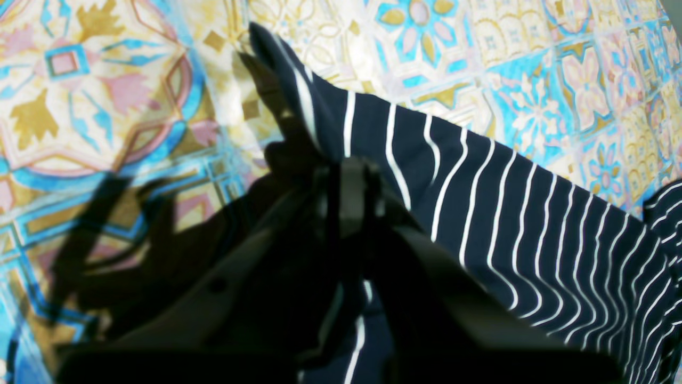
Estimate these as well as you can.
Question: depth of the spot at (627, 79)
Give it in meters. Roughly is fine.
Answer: 0.30 m from the camera.

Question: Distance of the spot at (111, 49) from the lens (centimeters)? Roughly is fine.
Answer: I'd estimate 11 cm.

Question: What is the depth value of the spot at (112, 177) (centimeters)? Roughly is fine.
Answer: That's 11 cm.

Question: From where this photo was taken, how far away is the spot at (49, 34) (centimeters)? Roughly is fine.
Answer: I'd estimate 10 cm.

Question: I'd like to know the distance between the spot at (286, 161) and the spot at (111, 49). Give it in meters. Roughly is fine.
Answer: Best guess: 0.08 m.

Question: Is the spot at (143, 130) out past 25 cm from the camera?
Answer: No.

